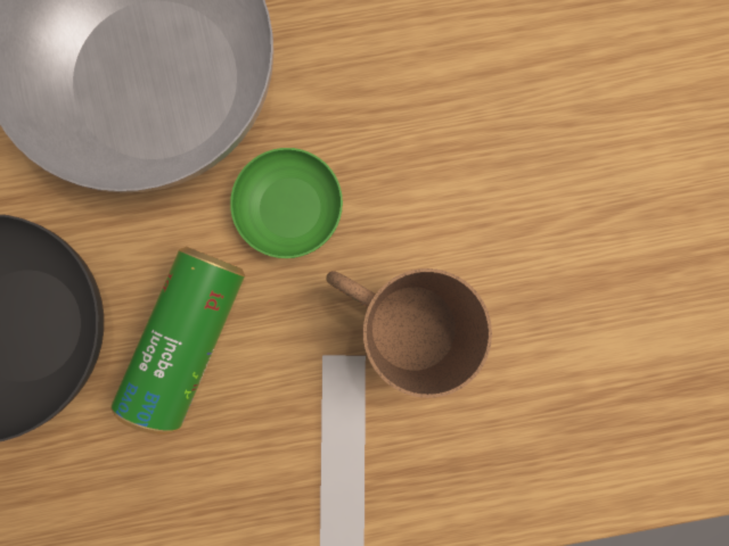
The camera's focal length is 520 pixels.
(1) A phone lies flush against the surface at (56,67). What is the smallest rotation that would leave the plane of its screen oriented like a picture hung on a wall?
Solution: ~54 degrees
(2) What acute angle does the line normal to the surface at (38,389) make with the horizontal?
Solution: ~56 degrees
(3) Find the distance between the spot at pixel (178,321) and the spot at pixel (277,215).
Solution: ~11.7cm
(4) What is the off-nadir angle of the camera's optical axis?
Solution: ~4 degrees
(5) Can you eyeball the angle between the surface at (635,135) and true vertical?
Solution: ~90 degrees
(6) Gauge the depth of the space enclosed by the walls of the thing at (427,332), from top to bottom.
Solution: ~9.1cm
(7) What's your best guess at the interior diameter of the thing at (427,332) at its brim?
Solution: ~7.7cm
